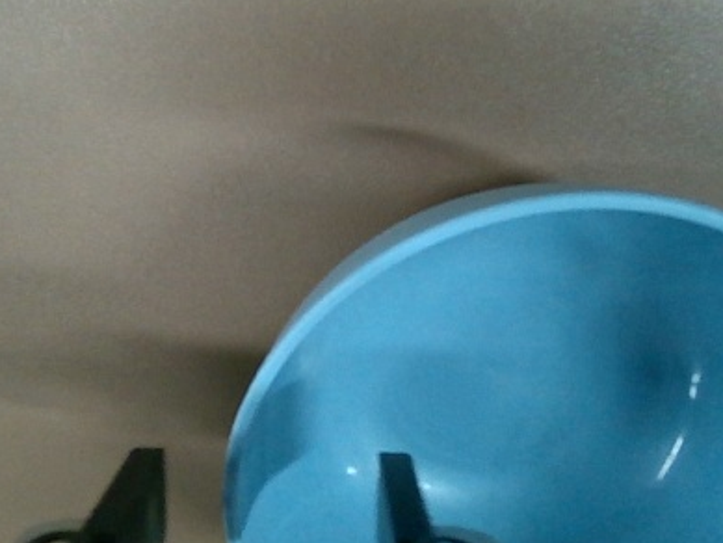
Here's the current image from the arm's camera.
**Question:** At what distance from the camera does the spot at pixel (376, 168) appear?
**Answer:** About 179 mm.

**Question:** How far is the blue bowl located at (608, 404) from me, looking through this camera?
**Answer:** It's roughly 201 mm from the lens.

**Question:** Please tell me the depth of the spot at pixel (688, 436) as seen from the camera.
**Answer:** I'd say 196 mm.

**Question:** Estimate the true distance between the spot at pixel (675, 15) and the blue bowl located at (608, 404).
**Answer:** Close to 101 mm.

**Question:** How far from the camera would you say the spot at pixel (675, 15) is?
**Answer:** It's 169 mm away.

**Question:** How far does the camera sit from the spot at pixel (409, 166)?
**Answer:** I'd say 179 mm.

**Question:** For this image, determine the depth of the spot at pixel (56, 404).
**Answer:** It's about 199 mm away.

**Question:** How far does the spot at pixel (71, 445) lie from the point of view of this shot?
**Answer:** Maybe 205 mm.

